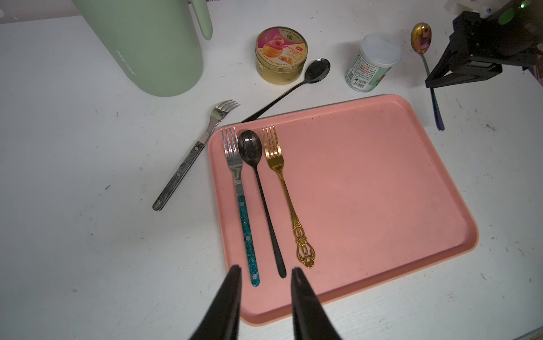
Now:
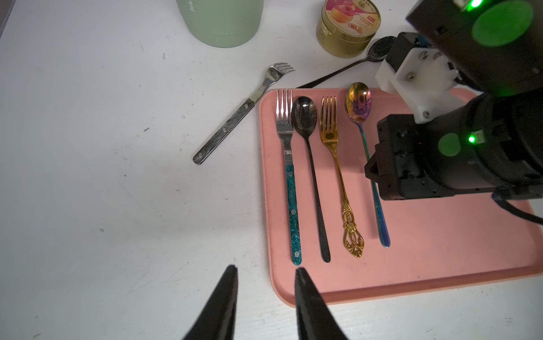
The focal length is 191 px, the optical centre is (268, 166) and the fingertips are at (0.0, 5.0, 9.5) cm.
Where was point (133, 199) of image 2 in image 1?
[102, 255]
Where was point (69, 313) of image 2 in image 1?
out of view
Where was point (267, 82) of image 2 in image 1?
[213, 122]
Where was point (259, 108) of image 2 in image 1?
[209, 148]
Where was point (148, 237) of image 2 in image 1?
[119, 288]
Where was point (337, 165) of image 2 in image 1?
[285, 186]
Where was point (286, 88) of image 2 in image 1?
[229, 127]
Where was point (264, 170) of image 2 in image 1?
[218, 204]
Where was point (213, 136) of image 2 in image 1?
[168, 182]
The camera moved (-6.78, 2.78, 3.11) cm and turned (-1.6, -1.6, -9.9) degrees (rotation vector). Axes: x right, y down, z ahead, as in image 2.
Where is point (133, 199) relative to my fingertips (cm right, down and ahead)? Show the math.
In image 1: (102, 255)
Lens distortion: small
With the camera's turn undone = (102, 255) rotated by (1.6, 1.6, 9.9) degrees = (101, 218)
Parallax in x = 101 - 133 = -32 px
Pixels from centre = 101 - 268 = -167 px
Depth = (focal length · move right - pixels from centre · move ahead) / parallax = (191 · (-6.78) - (-167) · 3.11) / (-32) = (-1294.98 - (-519.37)) / (-32) = -775.61 / (-32) = 24.2 cm
Right of the camera ≈ -17.1 cm
Down from the camera ≈ 3.9 cm
From the fingertips = (right, down, depth) - fingertips = (-17.1, 3.9, 24.2) - (0.0, 5.0, 9.5) = (-17.1, -1.1, 14.7) cm
If I closed now, would that point be between the fingertips? no
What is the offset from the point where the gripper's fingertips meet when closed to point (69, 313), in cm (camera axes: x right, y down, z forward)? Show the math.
In image 1: out of view, so can't triangulate
Depth ≈ 19.9 cm
Right of the camera ≈ -20.7 cm
Down from the camera ≈ 14.5 cm
From the fingertips = (right, down, depth) - fingertips = (-20.7, 14.5, 19.9) - (0.0, 5.0, 9.5) = (-20.7, 9.5, 10.4) cm
If I closed now, would that point be between the fingertips? no
